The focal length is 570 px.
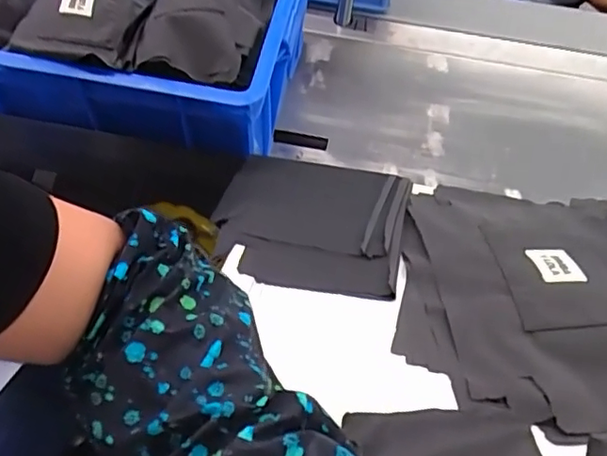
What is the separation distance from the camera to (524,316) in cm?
44.4

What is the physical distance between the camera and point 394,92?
0.881 metres

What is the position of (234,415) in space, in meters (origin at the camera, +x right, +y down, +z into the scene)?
(-0.033, 0.090, 0.277)

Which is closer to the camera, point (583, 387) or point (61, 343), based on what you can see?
point (61, 343)

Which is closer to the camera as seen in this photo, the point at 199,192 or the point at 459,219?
the point at 459,219

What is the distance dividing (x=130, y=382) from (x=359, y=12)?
0.811 metres

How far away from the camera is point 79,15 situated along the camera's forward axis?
648 millimetres

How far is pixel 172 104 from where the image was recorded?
60.9 cm

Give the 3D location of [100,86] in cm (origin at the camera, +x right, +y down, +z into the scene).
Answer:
(-21.4, -14.9, 60.6)

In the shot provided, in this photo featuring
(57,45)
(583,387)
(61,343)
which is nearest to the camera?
(61,343)

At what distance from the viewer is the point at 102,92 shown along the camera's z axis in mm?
614

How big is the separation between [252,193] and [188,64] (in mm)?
154

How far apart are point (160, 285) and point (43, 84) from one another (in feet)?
1.325

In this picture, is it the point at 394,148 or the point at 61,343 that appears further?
the point at 394,148

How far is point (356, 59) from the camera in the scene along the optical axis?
0.899m

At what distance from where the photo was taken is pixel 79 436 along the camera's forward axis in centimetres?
111.1

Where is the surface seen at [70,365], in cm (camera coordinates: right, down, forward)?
(-13.4, 7.9, 33.1)

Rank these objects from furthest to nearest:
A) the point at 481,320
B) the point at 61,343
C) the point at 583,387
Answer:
the point at 481,320 → the point at 583,387 → the point at 61,343

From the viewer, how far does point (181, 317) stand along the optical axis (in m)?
0.320

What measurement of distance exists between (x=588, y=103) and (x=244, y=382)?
77.9 centimetres

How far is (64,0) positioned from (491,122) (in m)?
0.581

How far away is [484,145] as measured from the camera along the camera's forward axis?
818 mm

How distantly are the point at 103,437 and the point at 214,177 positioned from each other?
432mm
